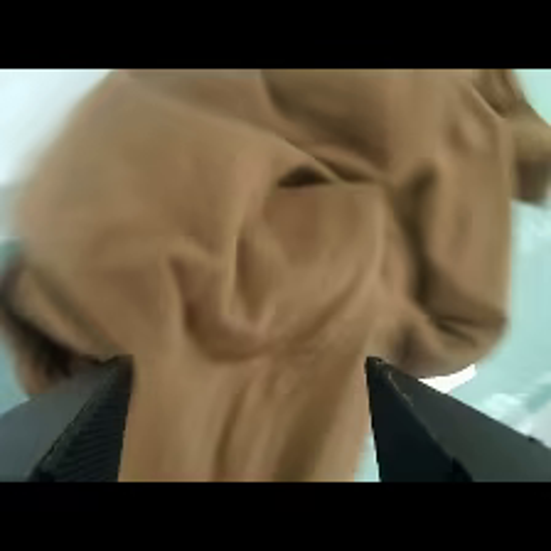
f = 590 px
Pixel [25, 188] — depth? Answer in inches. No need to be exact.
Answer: 10 in
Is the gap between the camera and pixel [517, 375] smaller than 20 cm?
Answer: no
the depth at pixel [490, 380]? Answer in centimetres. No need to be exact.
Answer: 41 cm
